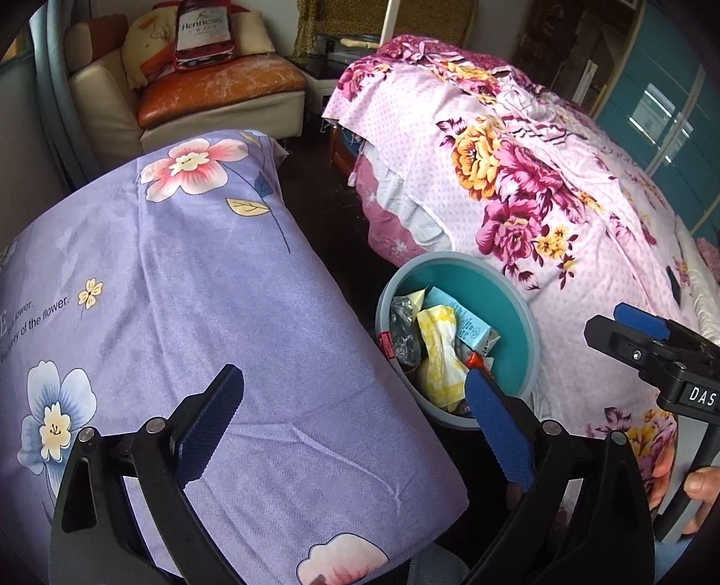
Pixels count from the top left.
Which sits further from the lens, the spot at pixel (451, 468) or the spot at pixel (547, 493)?
Options: the spot at pixel (547, 493) | the spot at pixel (451, 468)
=> the spot at pixel (451, 468)
Has the spot at pixel (455, 132) got more than 0.86 m of space between it and the camera?
Options: No | Yes
=> No
I'd like the distance from the camera to the spot at pixel (413, 221).
Options: 0.569 m | 0.987 m
=> 0.569 m
